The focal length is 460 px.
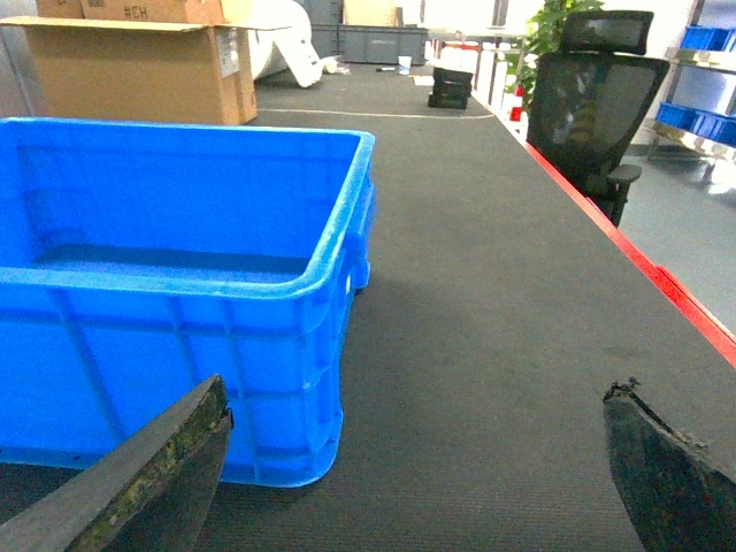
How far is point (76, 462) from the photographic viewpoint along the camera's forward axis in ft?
1.02

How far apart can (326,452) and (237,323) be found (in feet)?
0.43

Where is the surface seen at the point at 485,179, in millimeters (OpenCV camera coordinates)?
(231, -223, 972)

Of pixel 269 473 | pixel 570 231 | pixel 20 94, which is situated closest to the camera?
pixel 269 473

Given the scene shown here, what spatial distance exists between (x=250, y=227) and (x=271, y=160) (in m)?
0.09

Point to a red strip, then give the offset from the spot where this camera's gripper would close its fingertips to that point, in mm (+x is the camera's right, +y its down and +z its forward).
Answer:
(644,265), offset (367, -51, 541)

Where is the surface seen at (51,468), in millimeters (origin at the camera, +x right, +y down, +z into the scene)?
(-226, 128, 318)

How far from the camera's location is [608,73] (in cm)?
191.6

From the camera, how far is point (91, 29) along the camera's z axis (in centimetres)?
106.7

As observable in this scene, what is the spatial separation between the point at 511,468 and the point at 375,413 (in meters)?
0.11

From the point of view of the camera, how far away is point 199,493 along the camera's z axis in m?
0.09

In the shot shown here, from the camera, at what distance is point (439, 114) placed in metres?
1.61

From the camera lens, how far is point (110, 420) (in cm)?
28.3

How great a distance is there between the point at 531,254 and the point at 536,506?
41.6 cm

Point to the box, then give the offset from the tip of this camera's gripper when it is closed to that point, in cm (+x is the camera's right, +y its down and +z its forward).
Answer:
(174,323), offset (-11.6, -0.2, 14.3)

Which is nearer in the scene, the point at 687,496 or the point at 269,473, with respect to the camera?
the point at 687,496

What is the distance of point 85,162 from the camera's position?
0.53 m

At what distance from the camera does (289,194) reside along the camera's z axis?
21.02 inches

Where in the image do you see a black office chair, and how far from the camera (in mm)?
(592,97), 1967 mm

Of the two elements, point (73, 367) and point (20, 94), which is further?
point (20, 94)
